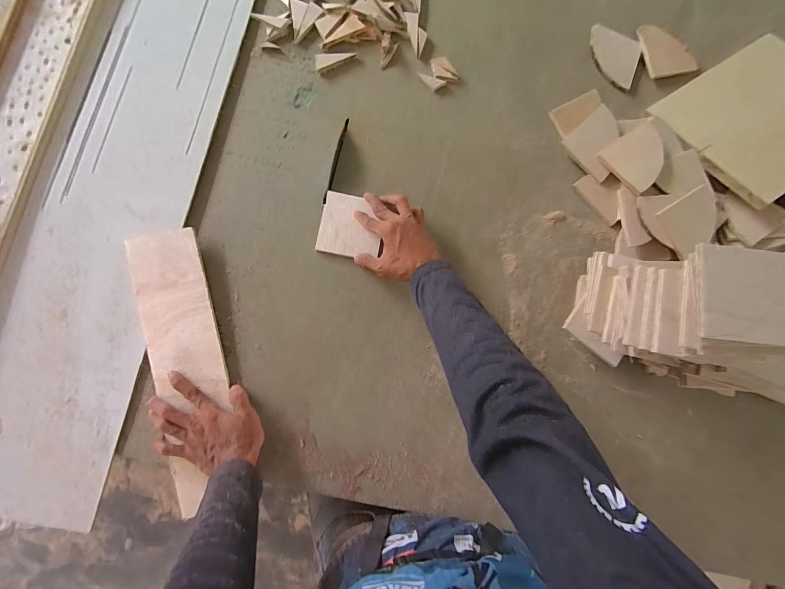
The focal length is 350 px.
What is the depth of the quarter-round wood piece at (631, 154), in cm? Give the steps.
Edge pixels: (607, 169), (658, 132)
True size: about 10.5 cm
Apparent size = sqrt((658 - 607)^2 + (169 - 132)^2) = 63 px
Depth = focal length * true size / apparent size = 350 * 10.5 / 63 = 58.3 cm
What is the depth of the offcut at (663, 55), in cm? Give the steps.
Edge pixels: (651, 24), (667, 77)
True size: about 10.3 cm
Apparent size = sqrt((667 - 651)^2 + (77 - 24)^2) = 55 px
Depth = focal length * true size / apparent size = 350 * 10.3 / 55 = 65.5 cm
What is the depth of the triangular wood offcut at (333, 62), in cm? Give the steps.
Edge pixels: (314, 59), (356, 58)
True size: about 7.2 cm
Apparent size = sqrt((356 - 314)^2 + (59 - 58)^2) = 42 px
Depth = focal length * true size / apparent size = 350 * 7.2 / 42 = 60.0 cm
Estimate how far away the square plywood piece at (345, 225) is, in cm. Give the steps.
Edge pixels: (347, 194), (347, 257)
True size: about 10.3 cm
Apparent size = 257 - 194 = 63 px
Depth = focal length * true size / apparent size = 350 * 10.3 / 63 = 57.2 cm
